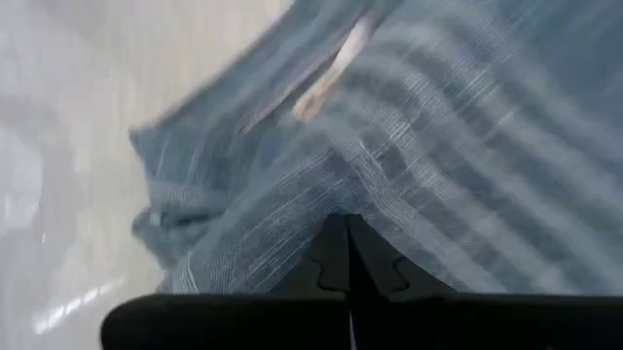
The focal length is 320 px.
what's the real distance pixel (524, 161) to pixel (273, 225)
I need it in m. About 0.110 metres apart.
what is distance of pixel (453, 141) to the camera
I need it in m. The depth is 0.133 metres.
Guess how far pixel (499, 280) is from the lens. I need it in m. About 0.127 metres from the camera.
